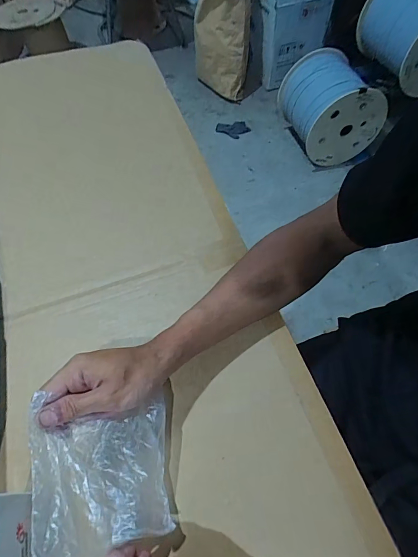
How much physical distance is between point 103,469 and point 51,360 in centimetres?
16.6

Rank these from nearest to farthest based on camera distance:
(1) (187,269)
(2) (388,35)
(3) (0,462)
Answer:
(3) (0,462) < (1) (187,269) < (2) (388,35)

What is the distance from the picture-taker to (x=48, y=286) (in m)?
0.48

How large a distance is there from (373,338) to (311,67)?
4.651ft

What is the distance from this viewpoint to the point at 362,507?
1.093ft

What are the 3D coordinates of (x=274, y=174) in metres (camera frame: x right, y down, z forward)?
(0.290, -0.463, 1.565)

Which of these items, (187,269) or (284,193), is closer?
(187,269)

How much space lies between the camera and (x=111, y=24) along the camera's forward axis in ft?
7.15

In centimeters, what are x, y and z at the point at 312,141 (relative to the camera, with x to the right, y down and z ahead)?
(42.3, -56.0, 144.8)

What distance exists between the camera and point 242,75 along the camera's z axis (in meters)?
1.79

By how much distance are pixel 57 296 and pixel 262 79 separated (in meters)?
1.77

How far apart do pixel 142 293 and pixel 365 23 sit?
1.47 m

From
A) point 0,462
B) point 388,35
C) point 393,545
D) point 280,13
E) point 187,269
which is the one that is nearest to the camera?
point 393,545

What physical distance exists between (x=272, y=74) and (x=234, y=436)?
190.4cm

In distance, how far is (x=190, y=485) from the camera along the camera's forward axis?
0.35 m

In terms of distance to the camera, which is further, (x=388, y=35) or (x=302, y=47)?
(x=302, y=47)

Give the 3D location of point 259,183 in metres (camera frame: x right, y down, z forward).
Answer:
(0.224, -0.417, 1.550)

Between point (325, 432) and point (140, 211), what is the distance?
387 mm

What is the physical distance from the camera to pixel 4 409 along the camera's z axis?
40.5 centimetres

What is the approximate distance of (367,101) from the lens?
4.459 ft

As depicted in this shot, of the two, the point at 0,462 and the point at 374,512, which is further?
the point at 0,462

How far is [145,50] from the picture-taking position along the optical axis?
0.79 metres

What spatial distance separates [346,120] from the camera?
1405 mm
